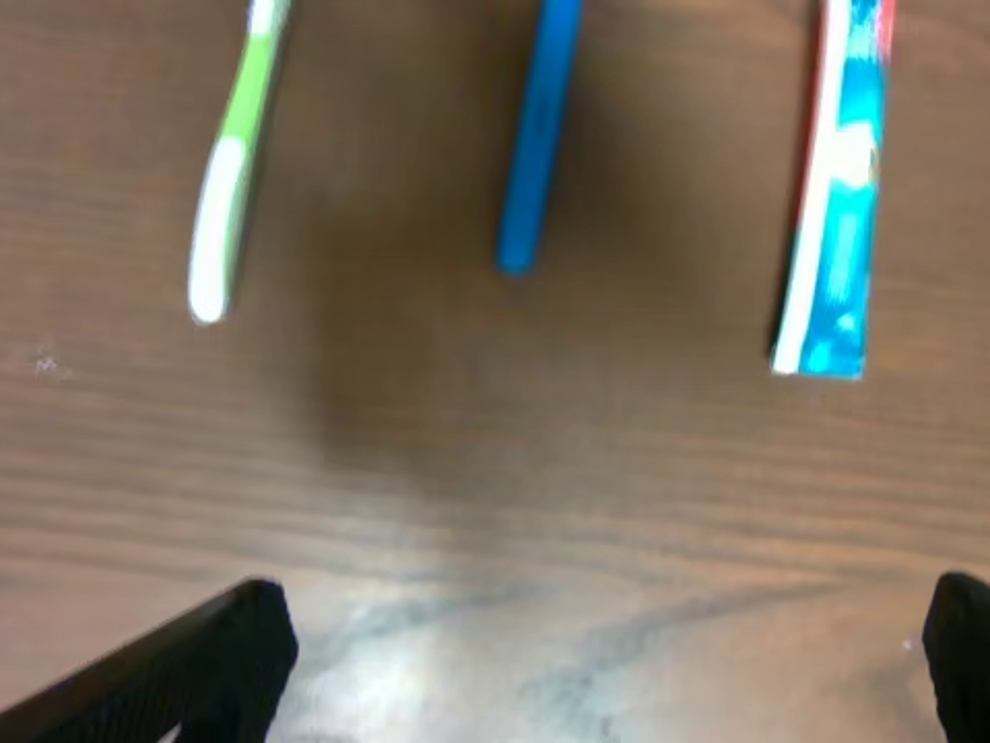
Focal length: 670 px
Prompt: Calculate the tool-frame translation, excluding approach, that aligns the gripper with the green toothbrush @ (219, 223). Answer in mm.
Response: left 102 mm, up 29 mm

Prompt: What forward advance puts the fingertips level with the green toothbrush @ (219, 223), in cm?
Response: approx. 11.0 cm

